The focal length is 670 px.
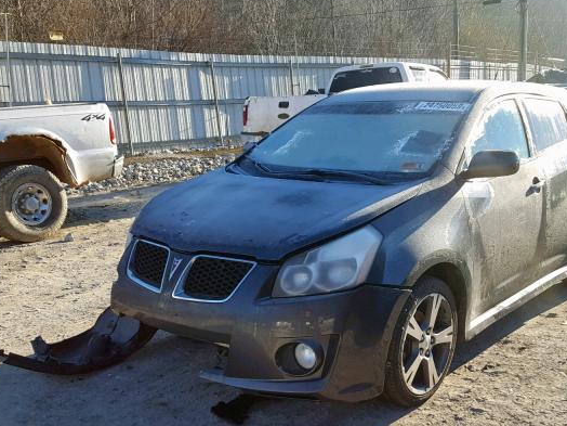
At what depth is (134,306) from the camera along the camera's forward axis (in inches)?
140

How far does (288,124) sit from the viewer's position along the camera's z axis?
494 cm

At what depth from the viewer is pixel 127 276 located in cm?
371

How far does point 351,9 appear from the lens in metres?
42.2

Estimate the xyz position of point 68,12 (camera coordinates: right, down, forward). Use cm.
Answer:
(-698, -650, 2183)

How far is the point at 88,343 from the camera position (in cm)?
420

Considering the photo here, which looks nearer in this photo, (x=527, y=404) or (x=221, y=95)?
(x=527, y=404)

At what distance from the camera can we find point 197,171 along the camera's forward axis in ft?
46.7

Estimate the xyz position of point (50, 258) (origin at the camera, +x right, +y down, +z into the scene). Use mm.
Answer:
(-2500, 487, 7143)

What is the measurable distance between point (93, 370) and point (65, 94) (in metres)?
13.5

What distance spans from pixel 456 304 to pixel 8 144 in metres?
5.83

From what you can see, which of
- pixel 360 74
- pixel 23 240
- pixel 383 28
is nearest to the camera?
pixel 23 240

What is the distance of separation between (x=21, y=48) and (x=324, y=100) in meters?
12.4

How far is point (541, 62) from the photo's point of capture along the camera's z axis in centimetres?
5452

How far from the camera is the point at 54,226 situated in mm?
8039

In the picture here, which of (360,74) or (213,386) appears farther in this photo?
(360,74)

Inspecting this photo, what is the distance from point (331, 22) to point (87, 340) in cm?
3793

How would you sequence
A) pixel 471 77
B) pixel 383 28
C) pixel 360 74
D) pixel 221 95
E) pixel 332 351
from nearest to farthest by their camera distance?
pixel 332 351
pixel 360 74
pixel 221 95
pixel 471 77
pixel 383 28

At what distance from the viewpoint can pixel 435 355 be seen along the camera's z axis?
371 cm

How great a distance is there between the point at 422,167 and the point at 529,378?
54.8 inches

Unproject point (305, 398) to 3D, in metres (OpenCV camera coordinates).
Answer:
(0.10, 0.87, 3.12)

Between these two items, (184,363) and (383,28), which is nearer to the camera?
(184,363)

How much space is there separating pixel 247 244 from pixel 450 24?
47.7 m
